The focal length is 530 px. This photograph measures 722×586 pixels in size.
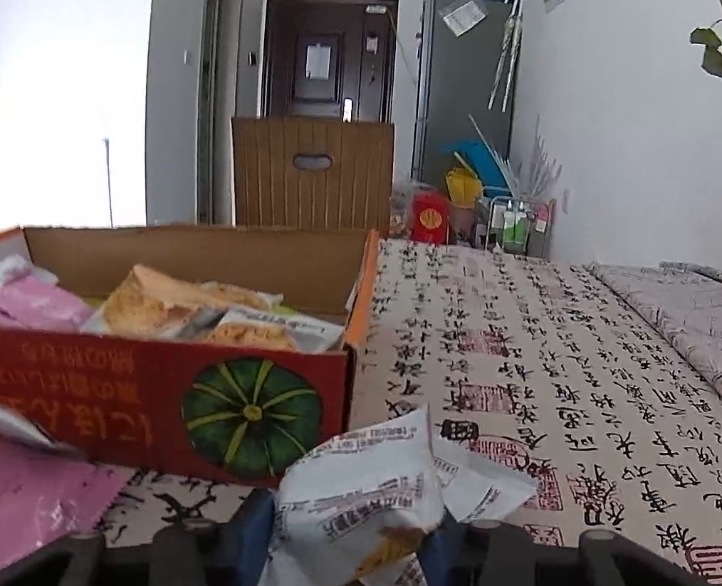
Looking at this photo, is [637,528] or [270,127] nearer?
[637,528]

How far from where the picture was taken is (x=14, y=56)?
8.055ft

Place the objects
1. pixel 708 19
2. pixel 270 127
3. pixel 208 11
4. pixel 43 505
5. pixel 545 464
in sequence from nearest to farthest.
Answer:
pixel 43 505
pixel 545 464
pixel 708 19
pixel 270 127
pixel 208 11

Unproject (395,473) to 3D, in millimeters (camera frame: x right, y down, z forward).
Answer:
(9, 46, 131)

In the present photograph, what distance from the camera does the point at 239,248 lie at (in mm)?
412

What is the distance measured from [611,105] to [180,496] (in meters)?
1.622

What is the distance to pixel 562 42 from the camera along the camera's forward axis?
191.7 centimetres

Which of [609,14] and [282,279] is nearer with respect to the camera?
[282,279]

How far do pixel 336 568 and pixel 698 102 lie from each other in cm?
119.0

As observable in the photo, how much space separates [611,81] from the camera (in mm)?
1421

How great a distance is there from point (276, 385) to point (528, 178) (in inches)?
96.10

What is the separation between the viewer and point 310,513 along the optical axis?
12.1 cm

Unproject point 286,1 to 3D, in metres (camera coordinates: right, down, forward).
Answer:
(-0.643, -2.709, 4.325)

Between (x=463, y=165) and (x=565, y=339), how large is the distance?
251.5 centimetres

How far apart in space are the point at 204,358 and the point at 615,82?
1601 mm

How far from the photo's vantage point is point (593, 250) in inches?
60.39

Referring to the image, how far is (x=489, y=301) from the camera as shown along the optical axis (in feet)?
1.637

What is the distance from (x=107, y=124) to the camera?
2592 millimetres

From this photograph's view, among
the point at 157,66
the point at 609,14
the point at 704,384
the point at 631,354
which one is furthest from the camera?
the point at 157,66

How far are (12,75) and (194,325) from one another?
3.299 m

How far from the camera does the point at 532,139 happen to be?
7.907 feet

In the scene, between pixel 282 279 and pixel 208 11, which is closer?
pixel 282 279

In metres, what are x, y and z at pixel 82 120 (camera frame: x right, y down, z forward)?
(-1.527, -1.024, 2.583)
